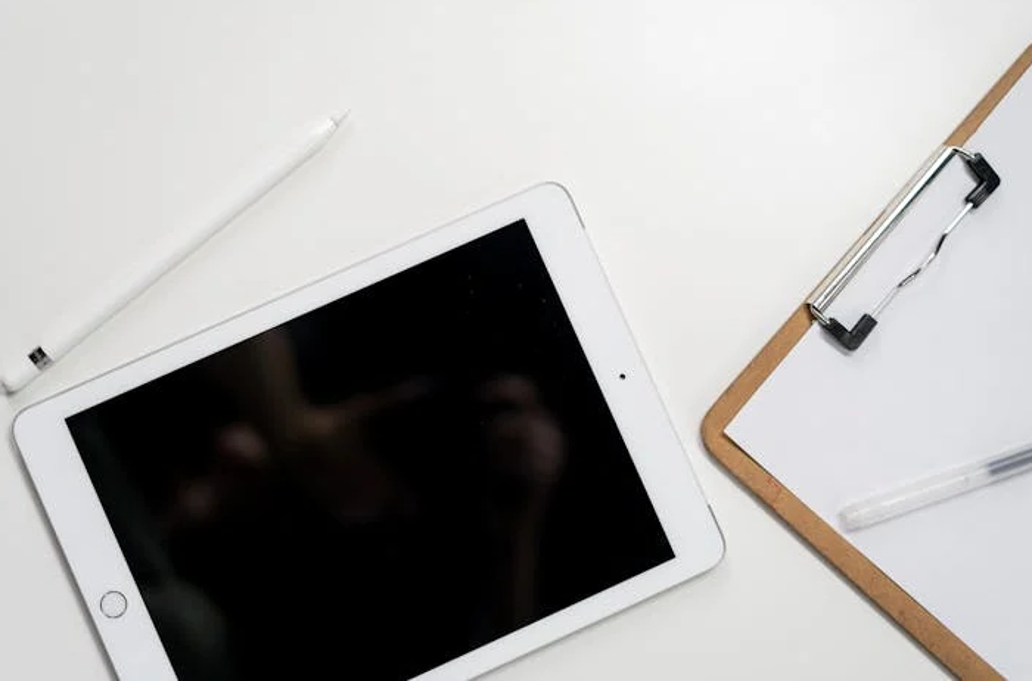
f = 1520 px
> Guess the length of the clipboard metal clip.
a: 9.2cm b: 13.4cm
a: 9.2cm
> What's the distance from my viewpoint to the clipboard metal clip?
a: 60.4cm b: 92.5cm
a: 60.4cm
